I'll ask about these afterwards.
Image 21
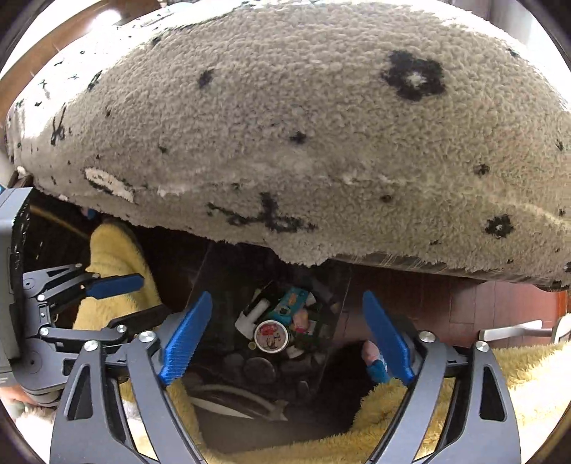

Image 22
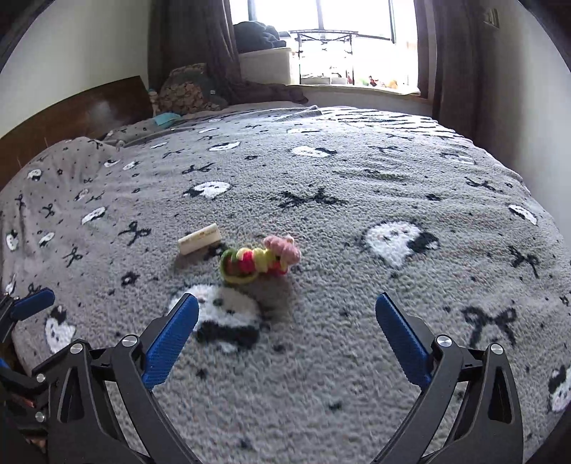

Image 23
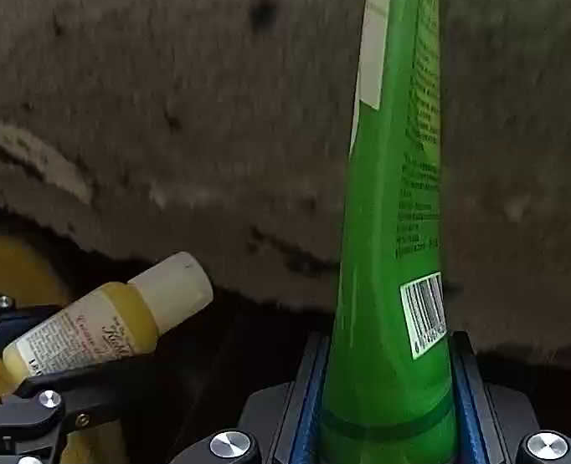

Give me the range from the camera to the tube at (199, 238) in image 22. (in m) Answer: 0.237
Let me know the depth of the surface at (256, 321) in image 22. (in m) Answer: 0.172
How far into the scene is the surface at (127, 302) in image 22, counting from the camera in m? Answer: 0.186
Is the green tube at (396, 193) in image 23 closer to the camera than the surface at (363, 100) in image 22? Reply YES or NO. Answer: YES
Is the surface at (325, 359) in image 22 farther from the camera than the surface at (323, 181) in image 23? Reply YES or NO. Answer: NO
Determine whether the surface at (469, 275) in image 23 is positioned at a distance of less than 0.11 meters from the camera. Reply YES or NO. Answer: NO
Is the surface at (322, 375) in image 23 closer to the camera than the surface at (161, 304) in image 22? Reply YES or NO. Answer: YES
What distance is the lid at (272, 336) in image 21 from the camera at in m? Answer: 0.394
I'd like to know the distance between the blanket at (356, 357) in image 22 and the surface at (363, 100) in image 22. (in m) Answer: 1.570
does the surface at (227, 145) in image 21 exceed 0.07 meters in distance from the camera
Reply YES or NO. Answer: YES
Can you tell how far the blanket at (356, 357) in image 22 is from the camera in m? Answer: 0.138
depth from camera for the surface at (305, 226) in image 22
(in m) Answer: 0.260
